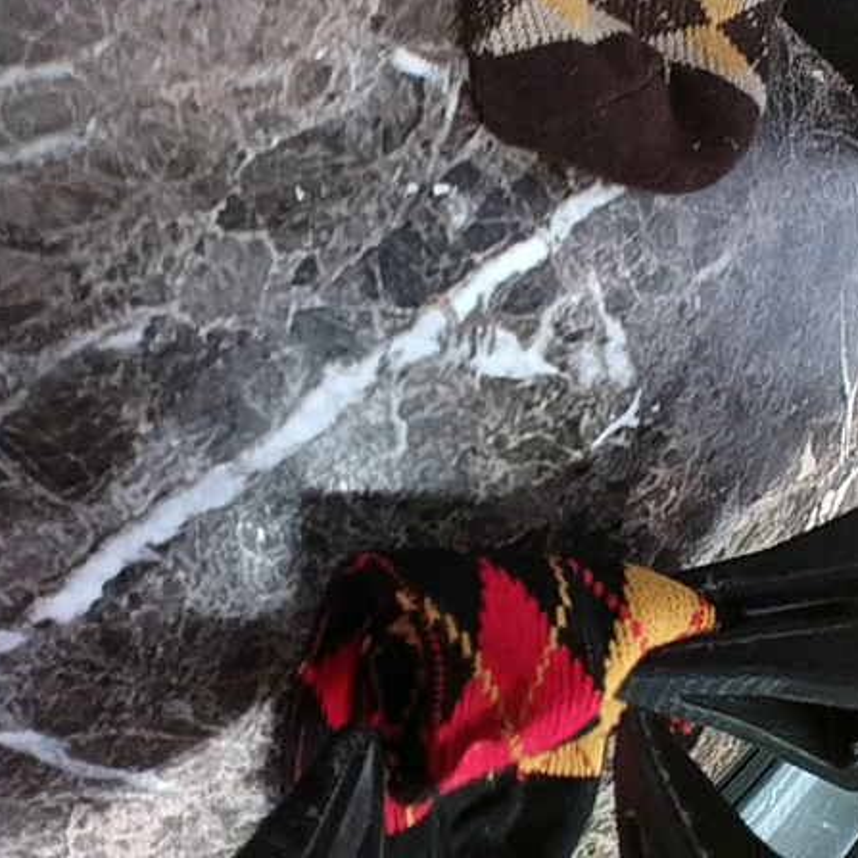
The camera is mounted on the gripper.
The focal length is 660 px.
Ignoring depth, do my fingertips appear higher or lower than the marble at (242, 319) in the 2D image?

lower

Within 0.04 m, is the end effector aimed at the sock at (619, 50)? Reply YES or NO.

NO

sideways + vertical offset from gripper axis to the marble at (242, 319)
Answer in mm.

left: 38 mm, up: 61 mm

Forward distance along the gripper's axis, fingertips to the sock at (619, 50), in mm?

62 mm

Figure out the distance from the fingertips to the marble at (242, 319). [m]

0.076 m

